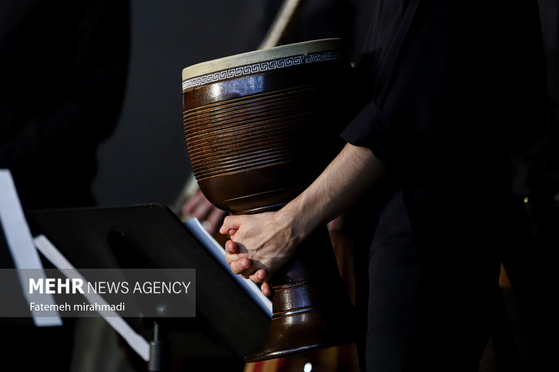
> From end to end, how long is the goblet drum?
0.39 meters
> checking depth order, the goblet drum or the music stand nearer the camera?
the goblet drum
